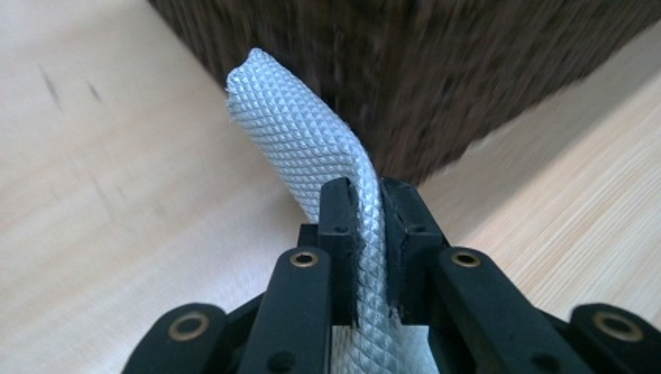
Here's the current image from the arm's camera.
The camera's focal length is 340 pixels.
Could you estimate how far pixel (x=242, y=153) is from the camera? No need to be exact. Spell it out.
one hundred ninety-two millimetres
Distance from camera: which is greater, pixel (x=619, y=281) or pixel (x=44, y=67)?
pixel (x=44, y=67)
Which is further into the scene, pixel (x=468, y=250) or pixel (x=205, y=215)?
pixel (x=205, y=215)
